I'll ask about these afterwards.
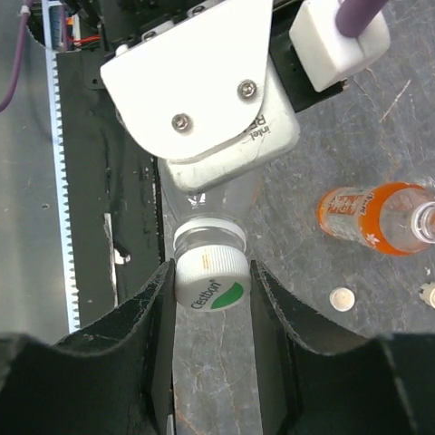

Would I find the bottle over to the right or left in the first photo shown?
Right.
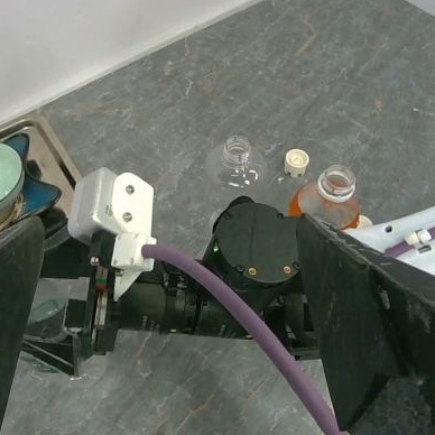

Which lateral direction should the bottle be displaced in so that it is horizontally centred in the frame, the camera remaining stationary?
Left.
